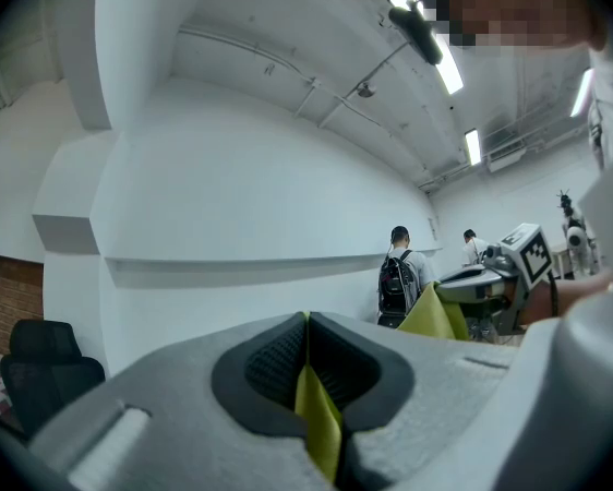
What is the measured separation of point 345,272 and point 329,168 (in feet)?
3.413

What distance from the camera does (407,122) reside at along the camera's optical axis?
184.0cm

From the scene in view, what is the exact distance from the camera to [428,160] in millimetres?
2658

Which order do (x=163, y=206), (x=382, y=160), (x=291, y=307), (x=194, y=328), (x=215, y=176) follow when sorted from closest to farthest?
(x=163, y=206) < (x=194, y=328) < (x=215, y=176) < (x=291, y=307) < (x=382, y=160)

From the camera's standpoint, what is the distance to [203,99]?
3.038 ft

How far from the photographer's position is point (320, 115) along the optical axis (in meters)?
1.553

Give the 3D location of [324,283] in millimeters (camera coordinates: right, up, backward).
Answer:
(150, -317, -1365)

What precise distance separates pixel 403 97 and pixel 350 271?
7.482ft

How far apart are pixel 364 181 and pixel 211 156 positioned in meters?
1.691

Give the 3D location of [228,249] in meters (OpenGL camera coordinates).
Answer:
(-0.430, -0.024, -0.862)

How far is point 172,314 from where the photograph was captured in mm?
746

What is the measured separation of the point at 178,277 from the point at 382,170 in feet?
9.239

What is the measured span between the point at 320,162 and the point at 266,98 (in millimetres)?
874

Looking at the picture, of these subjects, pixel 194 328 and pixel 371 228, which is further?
pixel 371 228

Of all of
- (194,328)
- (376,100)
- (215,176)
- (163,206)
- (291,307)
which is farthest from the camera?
(376,100)

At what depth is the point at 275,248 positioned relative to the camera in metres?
1.026

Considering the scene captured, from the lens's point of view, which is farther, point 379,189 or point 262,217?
point 379,189

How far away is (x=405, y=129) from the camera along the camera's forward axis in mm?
1960

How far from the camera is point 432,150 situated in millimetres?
2359

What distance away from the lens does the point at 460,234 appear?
10.119 feet

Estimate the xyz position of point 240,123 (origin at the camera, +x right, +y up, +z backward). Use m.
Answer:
(-0.537, 0.977, -1.082)

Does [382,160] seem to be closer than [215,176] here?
No

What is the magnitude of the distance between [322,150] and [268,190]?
894mm
